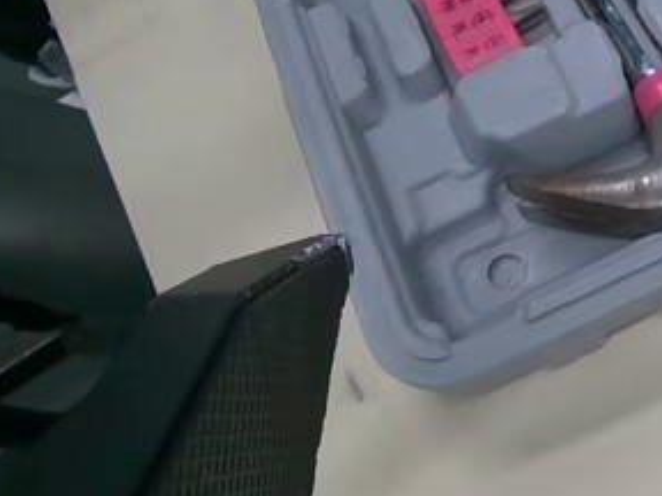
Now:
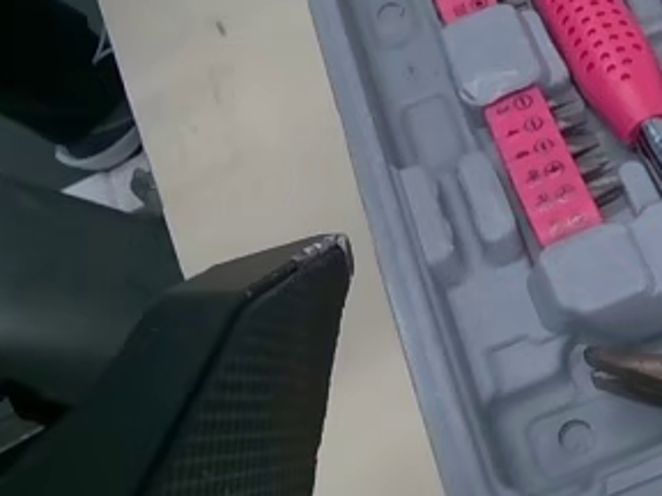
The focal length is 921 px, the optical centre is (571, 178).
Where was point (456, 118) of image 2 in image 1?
out of view
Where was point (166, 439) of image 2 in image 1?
on the gripper
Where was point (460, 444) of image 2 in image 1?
[378, 281]
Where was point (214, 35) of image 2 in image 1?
out of view
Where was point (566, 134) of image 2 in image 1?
out of view
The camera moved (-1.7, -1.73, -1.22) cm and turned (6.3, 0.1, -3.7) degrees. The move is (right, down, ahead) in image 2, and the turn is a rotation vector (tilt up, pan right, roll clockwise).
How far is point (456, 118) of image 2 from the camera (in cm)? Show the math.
Match in image 1: out of view, so can't triangulate
Estimated depth: about 24.3 cm
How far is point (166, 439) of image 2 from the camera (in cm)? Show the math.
Match in image 1: it moves with the camera, so can't triangulate
Estimated depth: about 6.2 cm
